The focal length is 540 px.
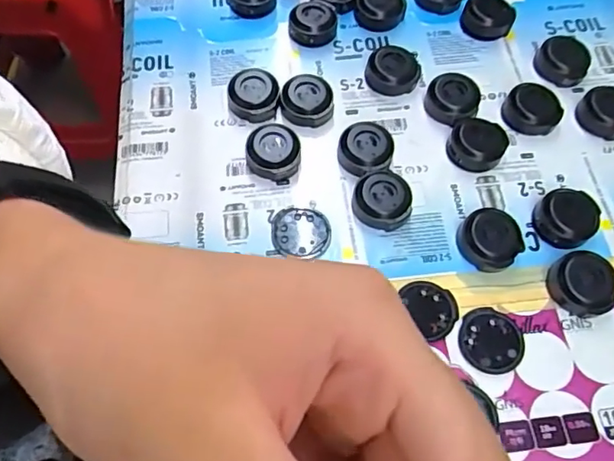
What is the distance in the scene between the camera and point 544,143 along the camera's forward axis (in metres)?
0.304

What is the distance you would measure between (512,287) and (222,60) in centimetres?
21.2

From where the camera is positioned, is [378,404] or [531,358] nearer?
[378,404]

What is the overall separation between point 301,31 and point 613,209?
0.669 feet

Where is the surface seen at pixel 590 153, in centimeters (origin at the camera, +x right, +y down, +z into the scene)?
(15.7, -4.3, 30.1)

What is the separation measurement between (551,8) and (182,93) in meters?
0.243

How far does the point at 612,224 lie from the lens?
28.2 centimetres

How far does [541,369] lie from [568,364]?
13 millimetres

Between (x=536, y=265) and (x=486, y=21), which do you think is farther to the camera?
(x=486, y=21)

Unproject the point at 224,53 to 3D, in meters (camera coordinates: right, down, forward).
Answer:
(-0.050, -0.109, 0.333)

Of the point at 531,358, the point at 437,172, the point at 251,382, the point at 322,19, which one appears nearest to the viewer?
the point at 251,382

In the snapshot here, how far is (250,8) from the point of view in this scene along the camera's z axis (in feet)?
1.116

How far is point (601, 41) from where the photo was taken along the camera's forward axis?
0.341 m

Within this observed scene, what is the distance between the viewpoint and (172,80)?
32.3 cm

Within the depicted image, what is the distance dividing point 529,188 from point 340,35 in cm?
14.9

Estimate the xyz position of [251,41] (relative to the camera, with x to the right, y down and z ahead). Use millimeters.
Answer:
(-34, -117, 337)

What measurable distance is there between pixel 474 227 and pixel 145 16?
245 millimetres

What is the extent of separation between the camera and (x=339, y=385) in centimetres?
10.0

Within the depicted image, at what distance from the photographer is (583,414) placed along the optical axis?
0.241 meters

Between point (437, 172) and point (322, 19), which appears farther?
point (322, 19)

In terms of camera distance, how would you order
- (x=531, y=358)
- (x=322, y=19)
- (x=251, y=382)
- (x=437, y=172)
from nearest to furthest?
(x=251, y=382), (x=531, y=358), (x=437, y=172), (x=322, y=19)

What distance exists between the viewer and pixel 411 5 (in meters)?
0.351

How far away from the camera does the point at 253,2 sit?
336mm
